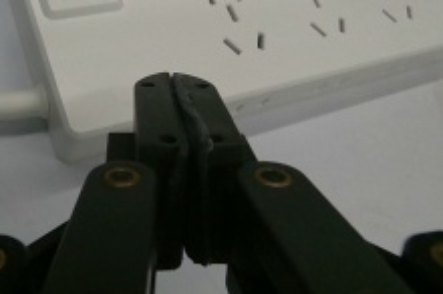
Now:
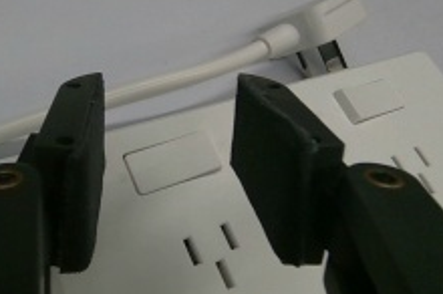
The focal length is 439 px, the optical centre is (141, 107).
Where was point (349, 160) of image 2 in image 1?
out of view
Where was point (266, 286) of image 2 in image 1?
[260, 24]
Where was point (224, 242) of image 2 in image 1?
out of view
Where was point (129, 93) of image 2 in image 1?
out of view
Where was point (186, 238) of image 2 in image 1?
out of view
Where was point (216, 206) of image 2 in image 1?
out of view
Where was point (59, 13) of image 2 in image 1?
out of view
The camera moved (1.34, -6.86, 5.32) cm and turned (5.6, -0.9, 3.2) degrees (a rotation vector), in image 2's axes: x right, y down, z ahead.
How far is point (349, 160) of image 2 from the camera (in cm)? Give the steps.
In image 1: out of view, so can't triangulate
Depth: about 15.0 cm
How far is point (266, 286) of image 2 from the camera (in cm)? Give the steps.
In image 1: (260, 24)
Lens distortion: small
Corrected for the turn = (260, 24) rotated by (-5.6, 0.9, -3.2) degrees = (262, 61)
Shift in y = 61 - 286 = -225 px
Pixels from centre = 61 - 107 = -46 px
Depth = (focal length * move down - pixels from centre * move ahead) / shift = (439 * (-6.86) - (-46) * 5.32) / (-225) = (-3011.54 - (-244.72)) / (-225) = -2766.82 / (-225) = 12.3 cm
